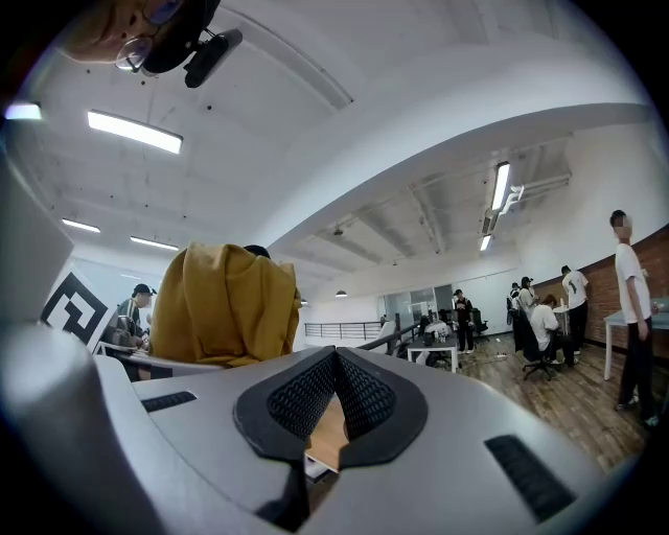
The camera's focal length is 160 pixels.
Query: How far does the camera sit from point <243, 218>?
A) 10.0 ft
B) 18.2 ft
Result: A) 10.0 ft
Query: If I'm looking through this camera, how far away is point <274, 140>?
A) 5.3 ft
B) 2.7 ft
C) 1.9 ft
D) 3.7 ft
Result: A) 5.3 ft
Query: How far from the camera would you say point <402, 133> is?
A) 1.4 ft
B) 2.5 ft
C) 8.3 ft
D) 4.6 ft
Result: B) 2.5 ft
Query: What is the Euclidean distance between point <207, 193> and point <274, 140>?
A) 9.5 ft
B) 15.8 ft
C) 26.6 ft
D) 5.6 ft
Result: D) 5.6 ft
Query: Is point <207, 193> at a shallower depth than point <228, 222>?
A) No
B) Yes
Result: B) Yes
